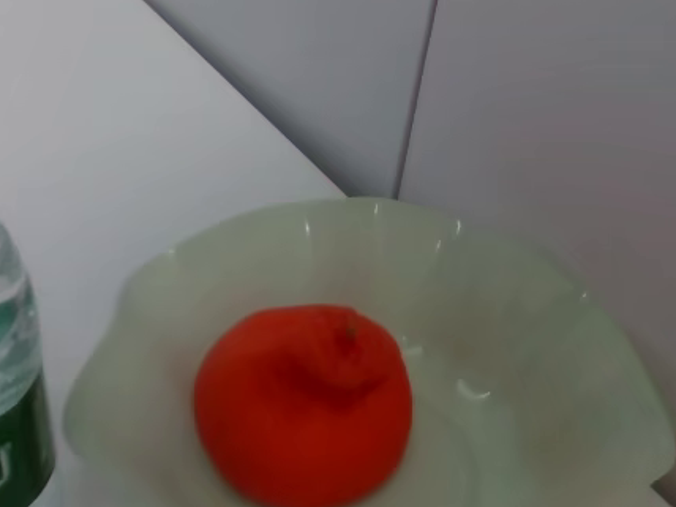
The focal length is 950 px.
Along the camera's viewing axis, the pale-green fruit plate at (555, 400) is 0.39 metres out.
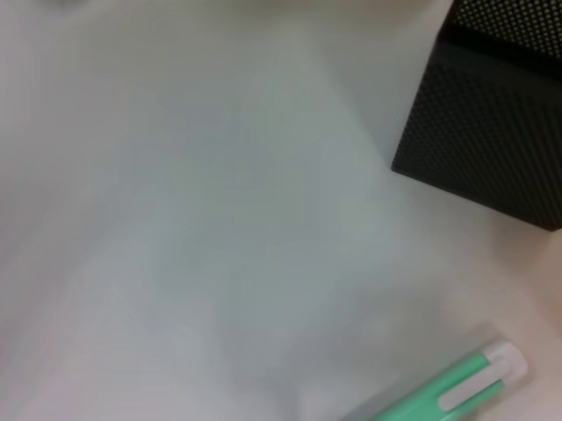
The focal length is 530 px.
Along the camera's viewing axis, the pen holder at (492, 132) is 0.16 metres out.
